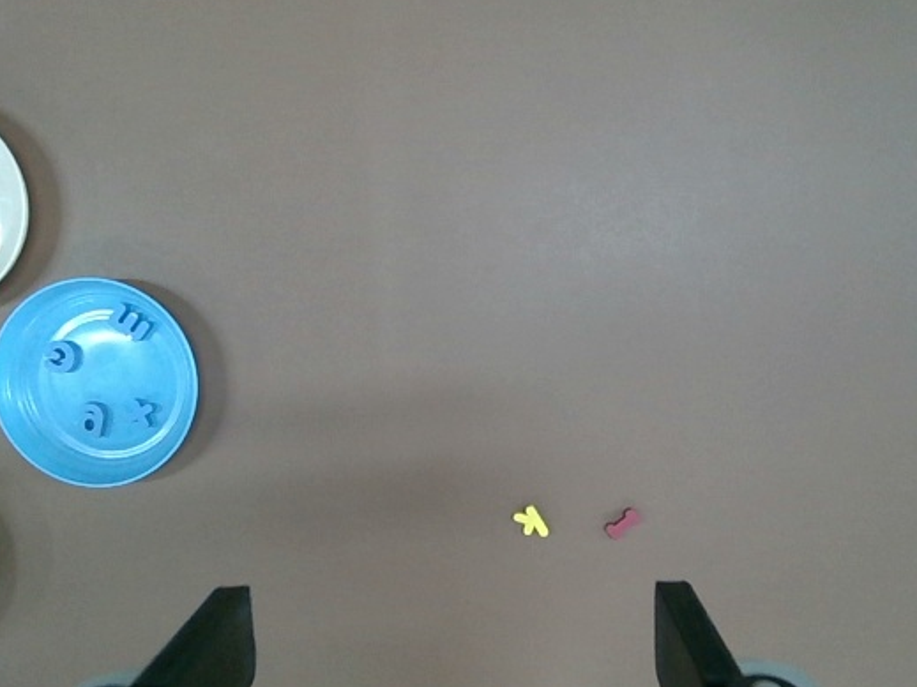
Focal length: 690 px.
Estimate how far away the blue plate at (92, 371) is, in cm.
65.0
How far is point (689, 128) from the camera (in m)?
0.628
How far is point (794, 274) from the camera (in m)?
0.636
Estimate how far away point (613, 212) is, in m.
0.636
